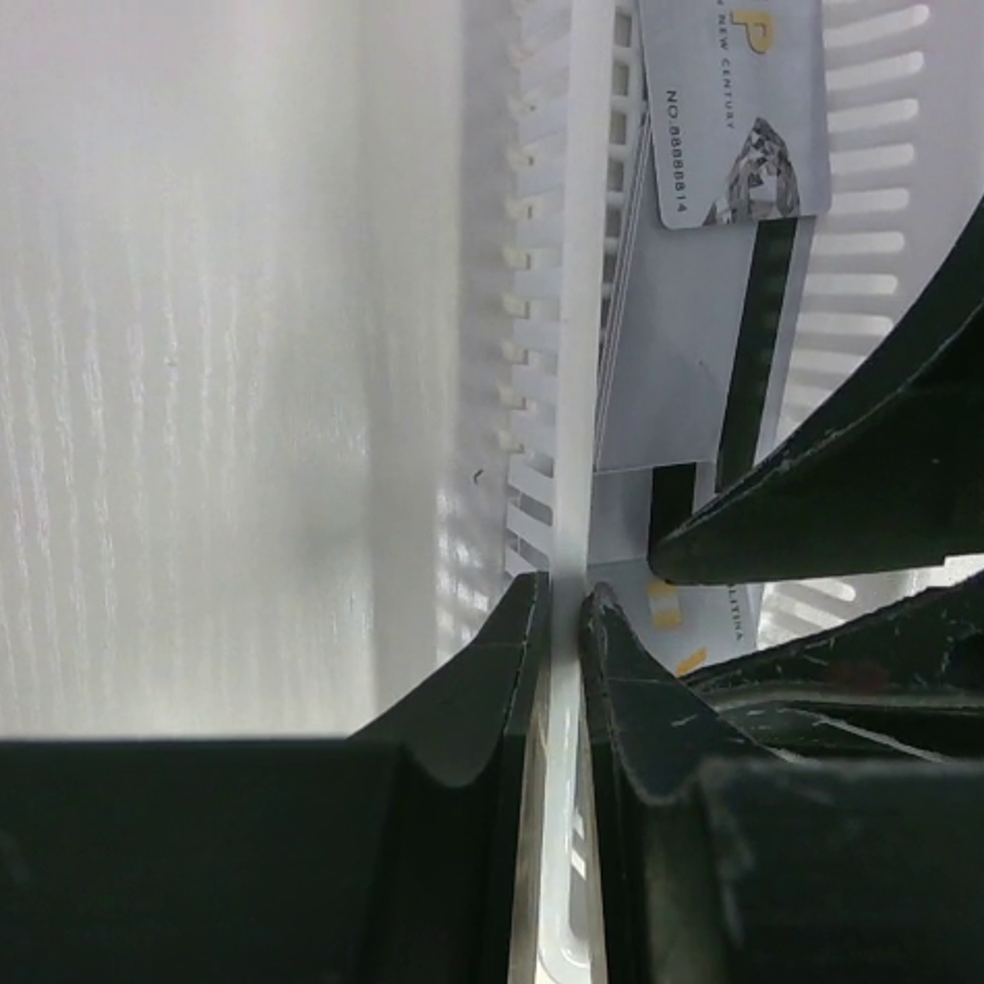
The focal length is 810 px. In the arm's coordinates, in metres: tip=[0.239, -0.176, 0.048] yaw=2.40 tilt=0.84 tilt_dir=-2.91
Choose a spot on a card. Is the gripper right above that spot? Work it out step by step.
Card: at (736, 67)
Where the gripper would land: (483, 561)
Offset right in the picture ≈ 0.063 m
Offset up in the picture ≈ 0.106 m
Picture right, in the arm's axes = (cos(yaw), sin(yaw)) = (cos(2.40), sin(2.40)) = (-0.737, 0.675)
Picture up, in the arm's axes = (-sin(yaw), cos(yaw)) = (-0.675, -0.737)
Move = offset right · picture right + offset up · picture up = 0.063 · (-0.737, 0.675) + 0.106 · (-0.675, -0.737) = (-0.118, -0.036) m
New position = tip + move = (0.239, -0.176) + (-0.118, -0.036) = (0.121, -0.212) m
Length of the move = √((-0.118)² + (-0.036)²) = 0.123 m
Lined up (within 0.02 m)? 0.123 ≥ 0.02, so no
